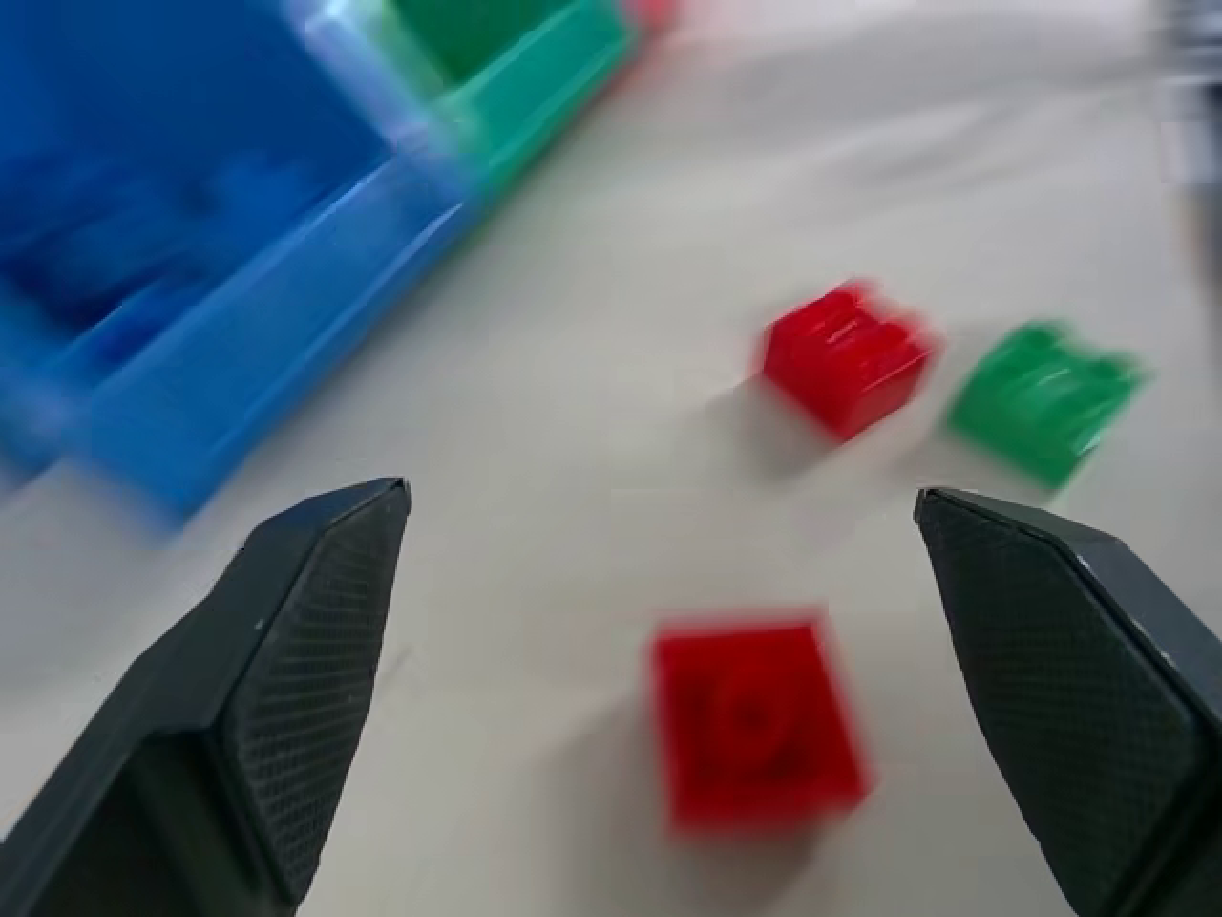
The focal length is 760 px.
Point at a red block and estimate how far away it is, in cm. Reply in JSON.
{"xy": [753, 717], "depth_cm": 12.5}
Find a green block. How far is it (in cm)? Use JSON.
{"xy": [1041, 400], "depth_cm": 17.8}
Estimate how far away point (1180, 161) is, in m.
0.269
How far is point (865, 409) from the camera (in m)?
0.189
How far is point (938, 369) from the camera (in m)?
0.207
